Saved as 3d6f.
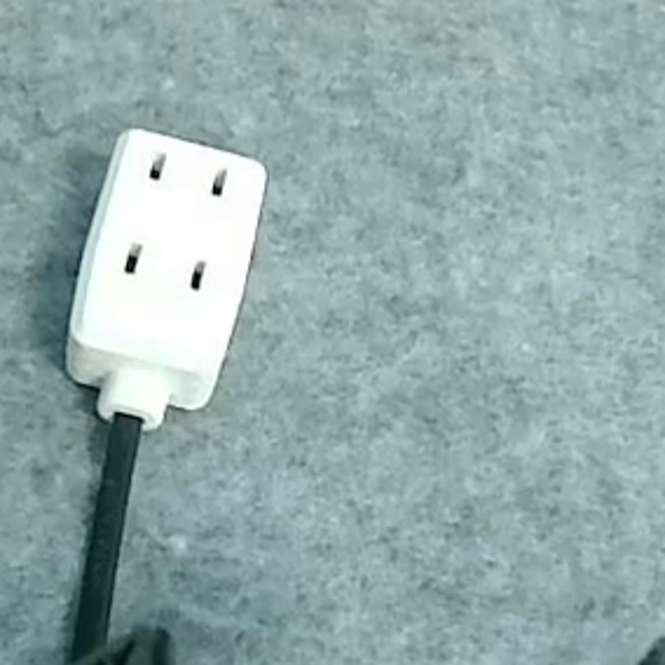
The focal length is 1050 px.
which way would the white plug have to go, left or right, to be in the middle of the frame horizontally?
Right

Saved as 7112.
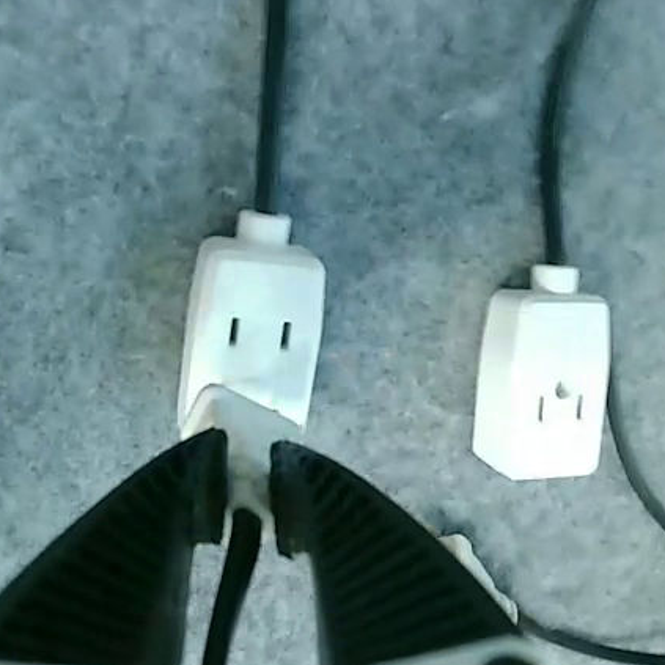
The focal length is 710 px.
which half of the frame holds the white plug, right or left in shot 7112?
Right

